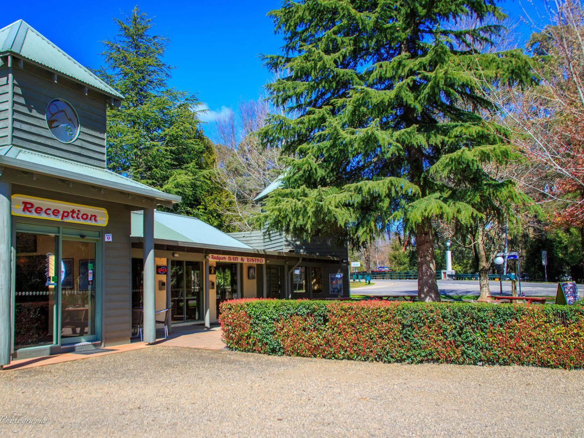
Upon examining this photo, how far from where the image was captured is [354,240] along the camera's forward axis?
13891mm

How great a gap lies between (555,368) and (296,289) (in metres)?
13.5

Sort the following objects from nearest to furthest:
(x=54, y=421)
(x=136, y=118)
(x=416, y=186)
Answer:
1. (x=54, y=421)
2. (x=416, y=186)
3. (x=136, y=118)

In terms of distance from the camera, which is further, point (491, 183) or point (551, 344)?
point (491, 183)

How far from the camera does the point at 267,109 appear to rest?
31722mm

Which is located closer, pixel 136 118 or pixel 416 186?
pixel 416 186

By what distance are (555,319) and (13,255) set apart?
9.22m

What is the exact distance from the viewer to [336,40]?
502 inches

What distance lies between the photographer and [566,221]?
19789mm

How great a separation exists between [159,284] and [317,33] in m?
8.56

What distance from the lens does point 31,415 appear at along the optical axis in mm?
5011

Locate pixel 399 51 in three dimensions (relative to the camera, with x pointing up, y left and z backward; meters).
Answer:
(4.80, -3.08, -13.46)

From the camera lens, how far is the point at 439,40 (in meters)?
11.5

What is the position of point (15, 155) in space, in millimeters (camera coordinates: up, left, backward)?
(1089, 4770, -7801)

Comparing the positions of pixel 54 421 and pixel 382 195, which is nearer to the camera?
pixel 54 421

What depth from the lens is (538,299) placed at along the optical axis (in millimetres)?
14060

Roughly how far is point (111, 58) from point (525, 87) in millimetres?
23083

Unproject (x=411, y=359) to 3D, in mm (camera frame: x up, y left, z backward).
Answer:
(-2504, -2113, -8374)

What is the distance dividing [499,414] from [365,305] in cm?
359

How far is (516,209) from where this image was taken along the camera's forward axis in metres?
19.3

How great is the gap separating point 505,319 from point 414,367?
1.76 m

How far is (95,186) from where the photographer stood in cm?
865

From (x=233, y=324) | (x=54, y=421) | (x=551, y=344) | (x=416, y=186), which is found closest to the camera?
(x=54, y=421)
